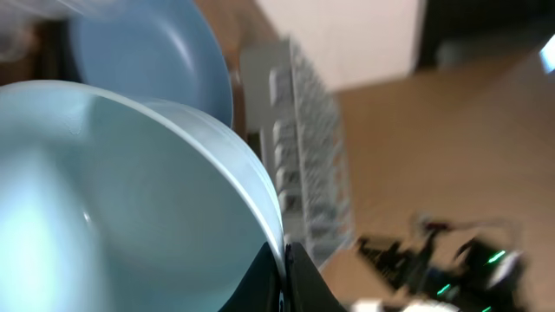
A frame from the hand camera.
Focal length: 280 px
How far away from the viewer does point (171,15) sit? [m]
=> 0.306m.
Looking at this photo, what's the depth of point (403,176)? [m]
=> 1.011m.
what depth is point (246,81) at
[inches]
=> 20.1in.
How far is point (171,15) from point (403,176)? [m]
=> 0.931m.
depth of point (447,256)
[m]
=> 0.436m.
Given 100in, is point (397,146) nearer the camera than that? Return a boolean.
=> True
